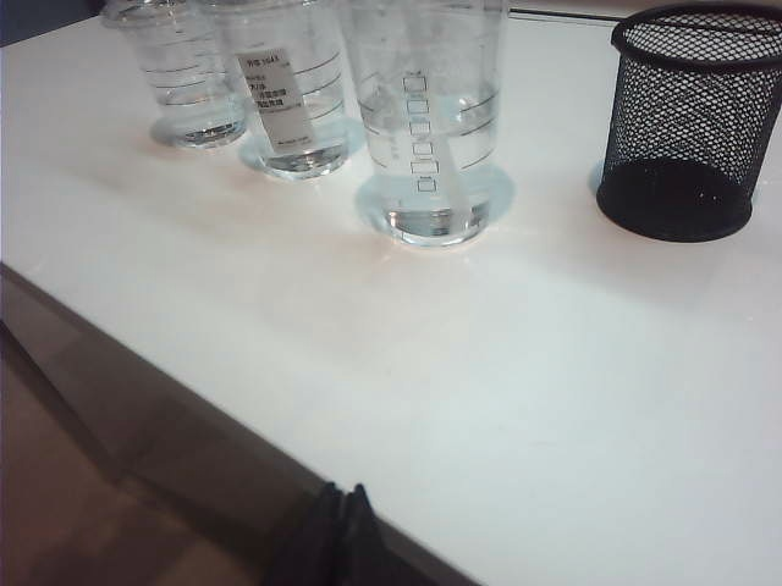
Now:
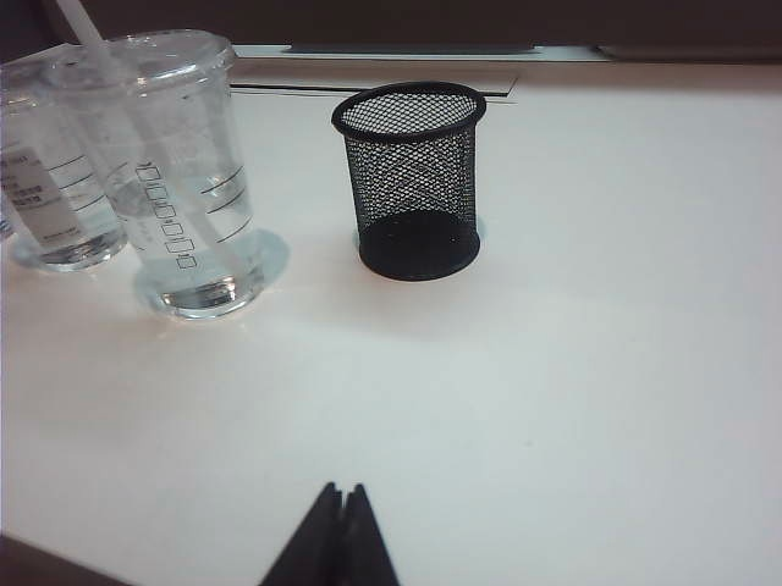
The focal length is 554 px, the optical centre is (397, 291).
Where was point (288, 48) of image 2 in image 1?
out of view
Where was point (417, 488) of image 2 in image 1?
[680, 483]
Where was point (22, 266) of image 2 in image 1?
[250, 168]
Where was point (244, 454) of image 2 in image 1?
[476, 398]
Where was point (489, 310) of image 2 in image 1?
[765, 290]
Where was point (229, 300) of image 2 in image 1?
[454, 232]
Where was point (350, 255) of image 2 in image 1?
[584, 200]
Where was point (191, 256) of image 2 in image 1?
[432, 180]
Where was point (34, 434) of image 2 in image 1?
[269, 333]
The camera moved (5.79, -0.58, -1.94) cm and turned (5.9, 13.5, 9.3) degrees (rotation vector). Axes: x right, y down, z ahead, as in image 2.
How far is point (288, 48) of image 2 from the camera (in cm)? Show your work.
Match in image 1: out of view, so can't triangulate
Depth by eye: about 86.0 cm
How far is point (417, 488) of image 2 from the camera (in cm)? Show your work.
Match in image 1: (680, 483)
Lens distortion: small
Corrected for the turn = (680, 483) rotated by (-5.9, -13.5, -9.3) degrees = (567, 492)
Parallax in x = 567 - 417 = 150 px
Pixels from centre = 567 - 397 = 170 px
Depth = (focal length * move right - pixels from centre * move ahead) / parallax = (554 * 5.79 - 170 * (-1.94)) / 150 = (3207.66 - (-329.8)) / 150 = 3537.46 / 150 = 23.6 cm
